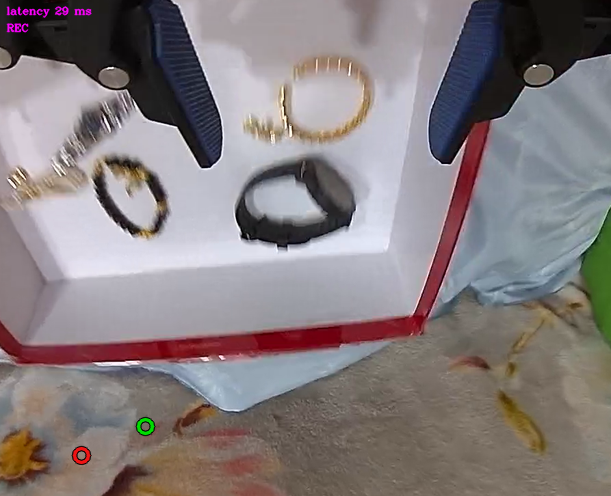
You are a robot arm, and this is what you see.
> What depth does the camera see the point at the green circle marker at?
It's about 344 millimetres away.
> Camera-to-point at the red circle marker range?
It's roughly 314 millimetres from the lens.
